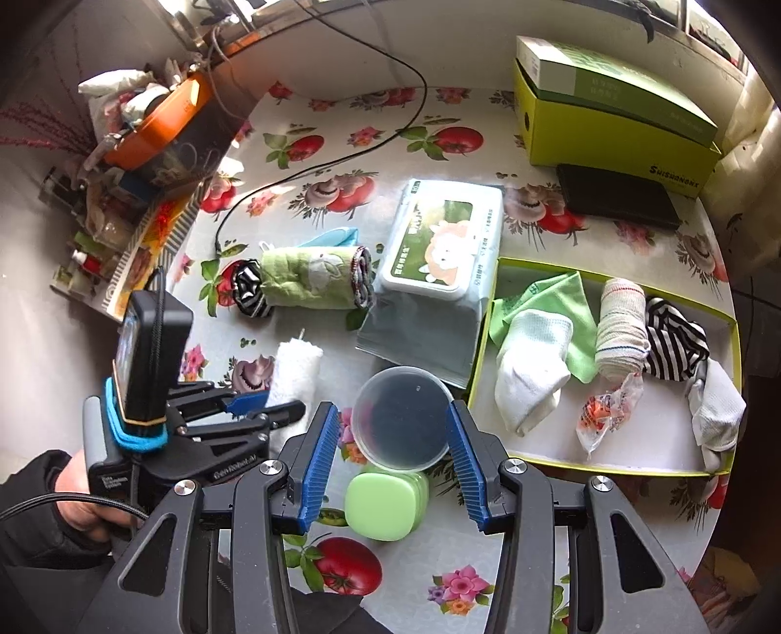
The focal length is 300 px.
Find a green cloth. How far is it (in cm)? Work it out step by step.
Pixel: (299, 276)
Edge pixels: (311, 247), (311, 307)
Apparent span = 307 − 247 = 60 px
Physical span ≈ 5.8 cm
Depth = focal length × physical span / apparent span = 300 × 5.8 / 60 = 29.0 cm
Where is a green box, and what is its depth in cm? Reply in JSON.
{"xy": [560, 133], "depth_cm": 23.8}
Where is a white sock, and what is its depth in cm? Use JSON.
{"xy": [532, 377], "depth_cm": 17.0}
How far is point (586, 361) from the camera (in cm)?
20.5
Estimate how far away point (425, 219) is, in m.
0.224
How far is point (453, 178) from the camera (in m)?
0.314
